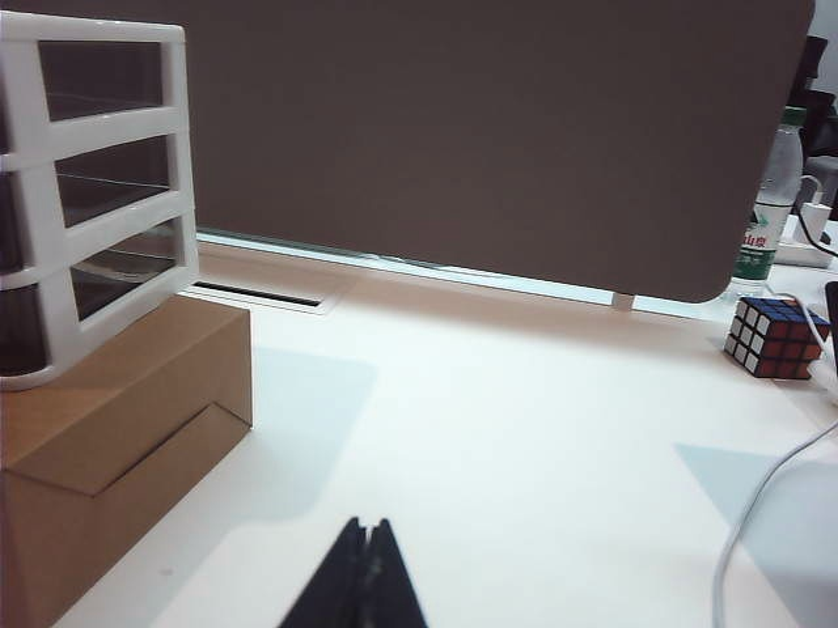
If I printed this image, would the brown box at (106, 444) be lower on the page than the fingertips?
No.
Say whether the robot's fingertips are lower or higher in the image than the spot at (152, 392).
Lower.
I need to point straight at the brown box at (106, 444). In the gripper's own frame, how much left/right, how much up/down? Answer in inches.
5.6 inches left, 4.6 inches down.
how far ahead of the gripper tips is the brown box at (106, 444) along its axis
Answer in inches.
5.5 inches.
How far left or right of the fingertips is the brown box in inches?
5.6 inches left.
